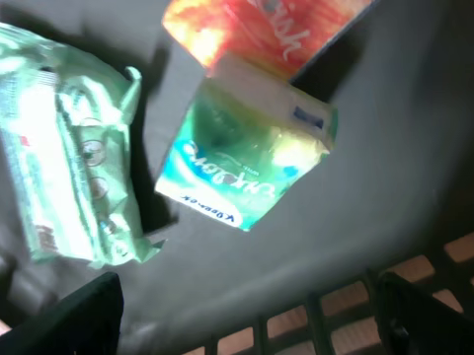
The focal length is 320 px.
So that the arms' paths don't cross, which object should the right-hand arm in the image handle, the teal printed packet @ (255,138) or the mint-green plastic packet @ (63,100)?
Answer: The teal printed packet
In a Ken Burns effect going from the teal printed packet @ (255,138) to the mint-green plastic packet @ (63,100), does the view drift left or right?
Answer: Left
